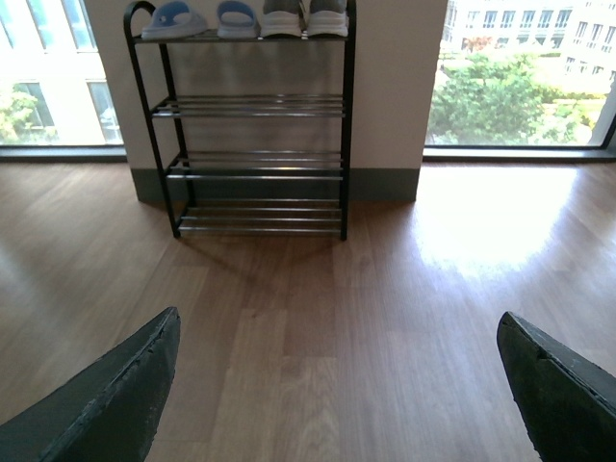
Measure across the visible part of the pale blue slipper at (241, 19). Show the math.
Actual size: about 8.0 cm
Edge pixels: (218, 19), (256, 19)
Size in pixels = 256 - 218 = 38 px
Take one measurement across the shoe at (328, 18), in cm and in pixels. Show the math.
Actual size: about 7.9 cm
Edge pixels: (309, 18), (346, 18)
Size in pixels = 346 - 309 = 37 px
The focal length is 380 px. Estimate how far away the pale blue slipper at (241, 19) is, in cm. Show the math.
Distance from the camera = focal length * actual size / size in pixels = 380 * 8.0 / 38 = 80.0 cm
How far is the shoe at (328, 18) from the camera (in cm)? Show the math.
Distance from the camera = focal length * actual size / size in pixels = 380 * 7.9 / 37 = 81.1 cm
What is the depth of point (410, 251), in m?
1.01
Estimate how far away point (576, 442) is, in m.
0.07
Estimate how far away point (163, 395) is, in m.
0.09
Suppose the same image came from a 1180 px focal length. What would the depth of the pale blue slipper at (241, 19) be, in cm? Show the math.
Distance from the camera = focal length * actual size / size in pixels = 1180 * 8.0 / 38 = 248.4 cm
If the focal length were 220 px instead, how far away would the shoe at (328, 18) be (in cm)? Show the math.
Distance from the camera = focal length * actual size / size in pixels = 220 * 7.9 / 37 = 47.0 cm
